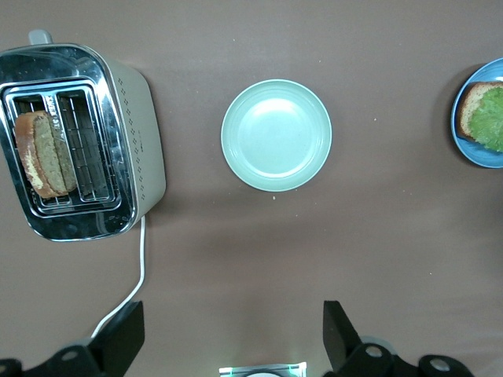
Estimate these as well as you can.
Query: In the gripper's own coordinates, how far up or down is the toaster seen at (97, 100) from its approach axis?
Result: In the tool frame, the vertical correction needed to align with the toaster seen at (97, 100) is 15.6 centimetres up.
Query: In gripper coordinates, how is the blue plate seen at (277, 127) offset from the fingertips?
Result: It's 5.2 centimetres to the right, 14.5 centimetres up and 40.8 centimetres forward in the gripper's frame.
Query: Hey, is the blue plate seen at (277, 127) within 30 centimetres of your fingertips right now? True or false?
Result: false
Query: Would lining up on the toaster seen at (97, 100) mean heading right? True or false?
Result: false
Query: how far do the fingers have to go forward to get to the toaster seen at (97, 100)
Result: The toaster seen at (97, 100): 22.0 centimetres.
